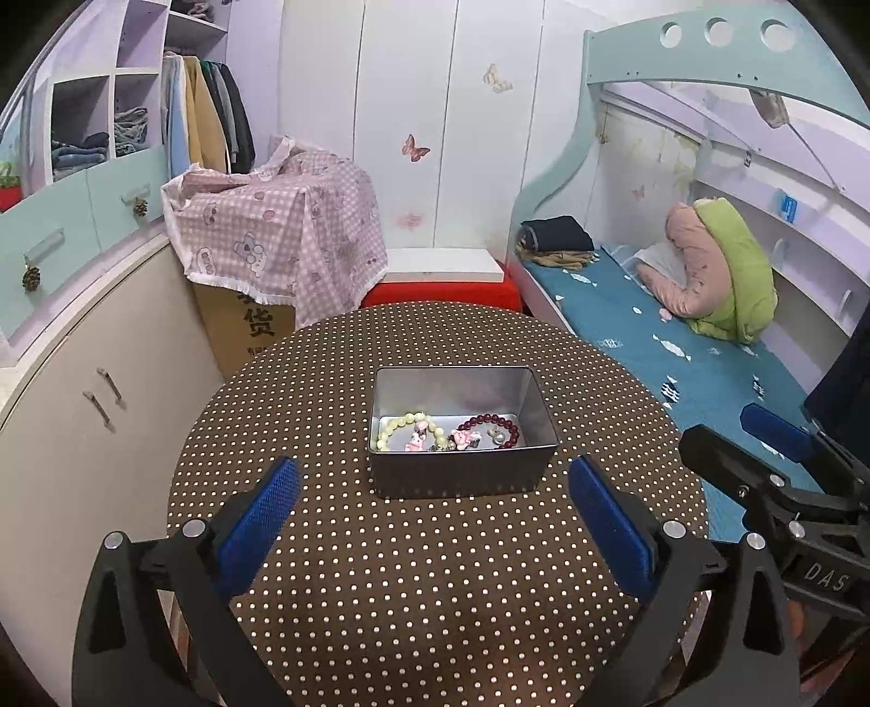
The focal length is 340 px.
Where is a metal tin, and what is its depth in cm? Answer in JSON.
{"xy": [451, 394], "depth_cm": 32.3}
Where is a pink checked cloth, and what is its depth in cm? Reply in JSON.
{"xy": [291, 231], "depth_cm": 75.3}
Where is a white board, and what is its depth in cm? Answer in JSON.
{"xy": [391, 111], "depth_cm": 116.6}
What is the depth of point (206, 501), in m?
0.241
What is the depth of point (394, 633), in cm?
18.2
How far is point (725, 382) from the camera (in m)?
0.867
